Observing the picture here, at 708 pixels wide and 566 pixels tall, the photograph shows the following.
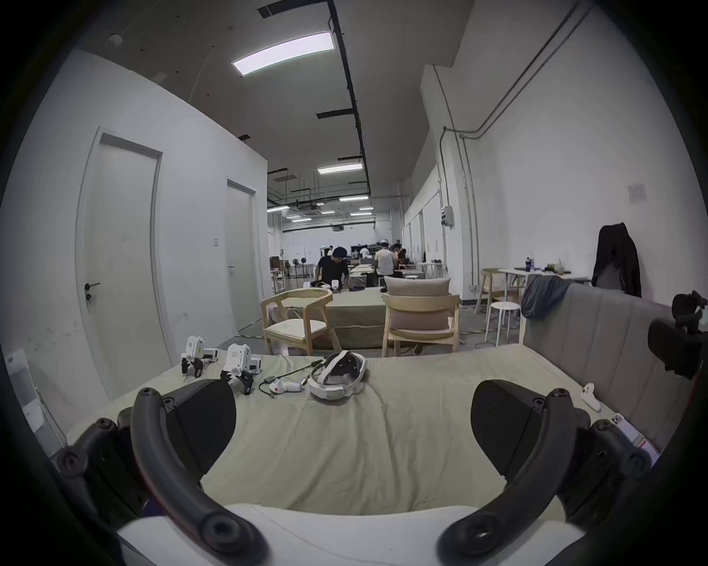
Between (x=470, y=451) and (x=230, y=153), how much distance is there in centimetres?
380.0

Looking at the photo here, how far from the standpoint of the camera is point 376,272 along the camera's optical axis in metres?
5.17

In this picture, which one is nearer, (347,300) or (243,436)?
(243,436)

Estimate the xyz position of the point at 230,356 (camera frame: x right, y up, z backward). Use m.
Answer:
(-0.529, -0.309, -0.764)

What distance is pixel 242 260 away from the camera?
3012 millimetres

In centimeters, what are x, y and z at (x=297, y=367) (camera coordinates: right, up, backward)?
(-27.7, -41.0, -95.6)

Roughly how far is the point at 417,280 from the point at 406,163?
8321mm

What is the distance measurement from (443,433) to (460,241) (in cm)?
358.7

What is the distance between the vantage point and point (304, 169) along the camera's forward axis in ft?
27.62

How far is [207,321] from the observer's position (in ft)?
7.00

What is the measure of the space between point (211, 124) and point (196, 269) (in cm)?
200.2

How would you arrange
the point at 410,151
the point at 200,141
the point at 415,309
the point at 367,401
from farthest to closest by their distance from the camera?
the point at 410,151 > the point at 200,141 > the point at 415,309 > the point at 367,401

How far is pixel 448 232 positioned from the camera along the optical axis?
3.95 metres

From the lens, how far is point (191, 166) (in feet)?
5.61

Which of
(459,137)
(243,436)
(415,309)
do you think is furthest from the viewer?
(459,137)

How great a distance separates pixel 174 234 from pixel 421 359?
2.48 m

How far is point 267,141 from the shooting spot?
5754 mm

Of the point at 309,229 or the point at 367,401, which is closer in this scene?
the point at 367,401

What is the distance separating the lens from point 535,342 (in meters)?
0.78

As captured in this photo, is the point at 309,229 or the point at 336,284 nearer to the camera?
the point at 336,284

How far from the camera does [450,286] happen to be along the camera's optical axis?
13.386ft

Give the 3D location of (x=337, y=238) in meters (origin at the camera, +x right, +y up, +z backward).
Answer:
(-0.626, 1.687, -7.611)

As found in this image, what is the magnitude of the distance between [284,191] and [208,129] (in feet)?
25.31
